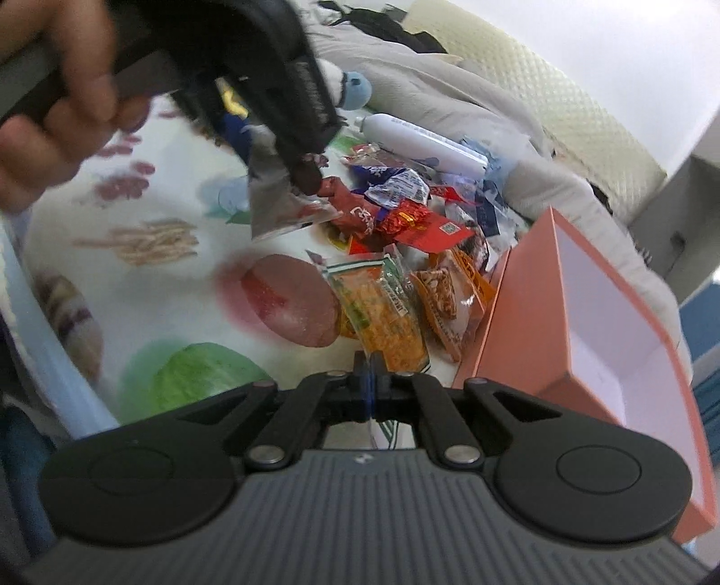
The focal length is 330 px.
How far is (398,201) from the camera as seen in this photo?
37.3cm

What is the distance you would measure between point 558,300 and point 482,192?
32.8 centimetres

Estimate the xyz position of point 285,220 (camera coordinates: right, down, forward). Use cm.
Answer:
(-5.1, -3.8, 21.1)

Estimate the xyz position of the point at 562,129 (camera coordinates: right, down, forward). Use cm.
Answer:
(111.3, -84.1, 150.6)

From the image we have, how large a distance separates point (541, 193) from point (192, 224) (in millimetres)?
685

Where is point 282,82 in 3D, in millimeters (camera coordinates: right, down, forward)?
(-33, -79, 115)

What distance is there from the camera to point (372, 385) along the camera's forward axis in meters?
0.104

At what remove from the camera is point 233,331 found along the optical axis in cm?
19.8

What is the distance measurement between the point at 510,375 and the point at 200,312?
0.642ft

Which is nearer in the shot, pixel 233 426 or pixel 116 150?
pixel 233 426

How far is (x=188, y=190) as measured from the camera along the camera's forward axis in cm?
26.5

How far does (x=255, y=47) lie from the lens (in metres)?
0.100

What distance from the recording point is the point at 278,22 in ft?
0.299

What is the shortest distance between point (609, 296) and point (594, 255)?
0.069 m

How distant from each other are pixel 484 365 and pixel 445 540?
21.4cm

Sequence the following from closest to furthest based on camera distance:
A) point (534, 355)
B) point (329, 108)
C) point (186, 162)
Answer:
point (329, 108)
point (534, 355)
point (186, 162)

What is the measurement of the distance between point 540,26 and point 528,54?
249 mm

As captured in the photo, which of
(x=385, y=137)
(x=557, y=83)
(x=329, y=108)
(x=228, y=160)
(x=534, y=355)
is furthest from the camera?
(x=557, y=83)

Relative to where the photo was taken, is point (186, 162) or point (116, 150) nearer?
point (116, 150)

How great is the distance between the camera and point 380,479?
0.164 ft

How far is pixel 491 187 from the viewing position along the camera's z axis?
516 mm

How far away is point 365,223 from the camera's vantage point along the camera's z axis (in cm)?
31.5

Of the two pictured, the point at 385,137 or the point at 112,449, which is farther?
the point at 385,137
